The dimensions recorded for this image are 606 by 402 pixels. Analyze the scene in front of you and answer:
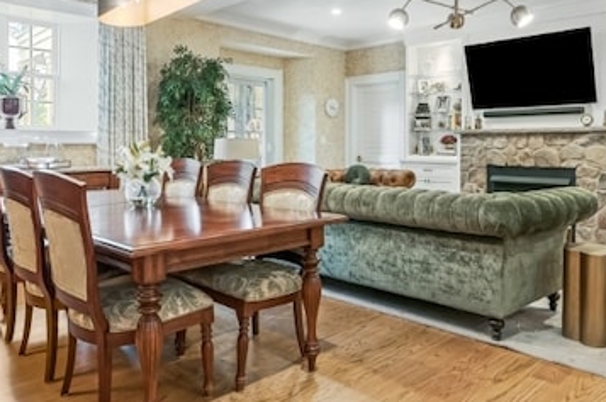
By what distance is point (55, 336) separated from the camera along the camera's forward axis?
251 cm

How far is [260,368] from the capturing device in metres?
2.76

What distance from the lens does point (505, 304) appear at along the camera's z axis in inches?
122

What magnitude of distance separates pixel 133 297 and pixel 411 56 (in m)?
6.11

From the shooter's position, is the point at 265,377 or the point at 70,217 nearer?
the point at 70,217

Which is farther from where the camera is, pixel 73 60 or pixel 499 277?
pixel 73 60

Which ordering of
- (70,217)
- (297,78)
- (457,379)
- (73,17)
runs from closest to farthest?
1. (70,217)
2. (457,379)
3. (73,17)
4. (297,78)

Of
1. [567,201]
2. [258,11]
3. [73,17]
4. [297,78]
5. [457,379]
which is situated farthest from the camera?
[297,78]

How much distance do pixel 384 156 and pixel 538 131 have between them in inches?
98.7

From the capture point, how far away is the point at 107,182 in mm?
5004

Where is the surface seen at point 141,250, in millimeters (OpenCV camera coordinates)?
(-578, 170, 1939)

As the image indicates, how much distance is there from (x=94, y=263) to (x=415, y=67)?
20.5 ft

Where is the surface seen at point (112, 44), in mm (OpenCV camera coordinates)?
(-1909, -1575, 5235)

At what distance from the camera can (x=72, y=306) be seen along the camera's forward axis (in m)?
2.24

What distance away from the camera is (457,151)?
702 cm

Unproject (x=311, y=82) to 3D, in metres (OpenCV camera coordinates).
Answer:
(0.13, -1.81, 7.92)

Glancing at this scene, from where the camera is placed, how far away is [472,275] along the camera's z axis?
316cm

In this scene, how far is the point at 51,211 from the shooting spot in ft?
7.17

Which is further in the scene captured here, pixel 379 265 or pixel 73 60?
pixel 73 60

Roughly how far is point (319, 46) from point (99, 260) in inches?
232

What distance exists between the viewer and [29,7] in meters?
4.92

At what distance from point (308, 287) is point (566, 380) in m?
1.31

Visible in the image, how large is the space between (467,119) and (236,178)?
428cm
